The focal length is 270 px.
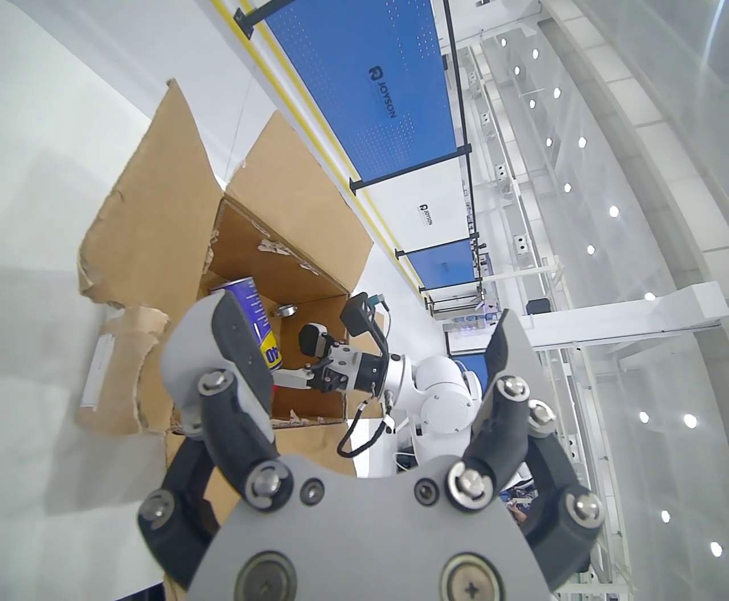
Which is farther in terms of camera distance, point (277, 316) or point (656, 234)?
point (656, 234)

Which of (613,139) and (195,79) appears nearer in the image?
(195,79)

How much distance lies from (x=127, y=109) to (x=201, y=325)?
47.5 centimetres

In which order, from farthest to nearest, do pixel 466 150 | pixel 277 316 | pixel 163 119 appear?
1. pixel 466 150
2. pixel 277 316
3. pixel 163 119

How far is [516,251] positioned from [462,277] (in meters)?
2.43

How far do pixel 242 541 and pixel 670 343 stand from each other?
6.55 m

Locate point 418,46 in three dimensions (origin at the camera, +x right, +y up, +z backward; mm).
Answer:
(289, 1606, -1637)

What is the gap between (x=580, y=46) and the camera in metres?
4.55

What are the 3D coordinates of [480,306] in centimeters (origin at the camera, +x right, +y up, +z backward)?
(223.9, -12.6, -561.0)

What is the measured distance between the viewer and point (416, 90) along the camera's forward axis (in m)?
1.90

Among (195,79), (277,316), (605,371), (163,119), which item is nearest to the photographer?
(163,119)

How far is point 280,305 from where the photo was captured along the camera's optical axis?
57.9 cm

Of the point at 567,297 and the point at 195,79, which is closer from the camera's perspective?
the point at 195,79

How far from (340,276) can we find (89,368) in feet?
1.17

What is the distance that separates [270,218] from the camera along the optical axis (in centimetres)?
34.0

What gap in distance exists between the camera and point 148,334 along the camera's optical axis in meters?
0.14

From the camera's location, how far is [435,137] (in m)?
2.25

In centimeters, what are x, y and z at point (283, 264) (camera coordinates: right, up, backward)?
(-14.0, 5.6, -42.9)

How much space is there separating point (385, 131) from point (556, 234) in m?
5.17

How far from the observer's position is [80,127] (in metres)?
0.29

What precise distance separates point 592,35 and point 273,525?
7.96 meters

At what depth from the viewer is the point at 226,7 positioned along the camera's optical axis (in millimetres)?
1404

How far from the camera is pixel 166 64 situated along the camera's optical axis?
3.509 feet
